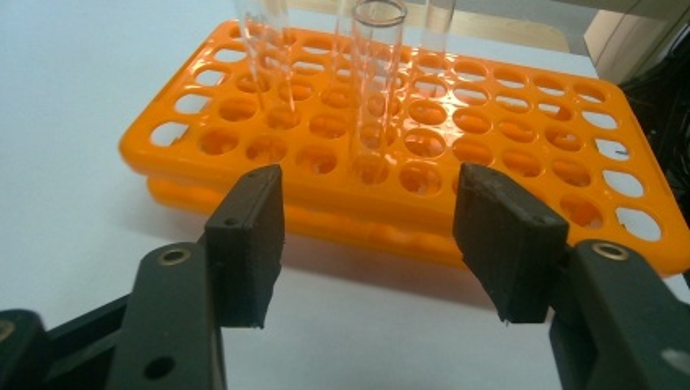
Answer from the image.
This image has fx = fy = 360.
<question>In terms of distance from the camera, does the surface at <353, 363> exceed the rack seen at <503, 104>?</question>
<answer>nope</answer>
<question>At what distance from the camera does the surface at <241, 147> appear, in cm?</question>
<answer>Maybe 15.4 cm.</answer>
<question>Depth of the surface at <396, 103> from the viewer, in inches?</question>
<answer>Looks like 7.2 in.</answer>
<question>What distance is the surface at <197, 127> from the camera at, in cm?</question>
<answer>Approximately 16.0 cm.</answer>
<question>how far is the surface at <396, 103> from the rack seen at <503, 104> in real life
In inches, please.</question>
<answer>Somewhere around 2.3 in.</answer>
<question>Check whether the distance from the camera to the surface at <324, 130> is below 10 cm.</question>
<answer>nope</answer>
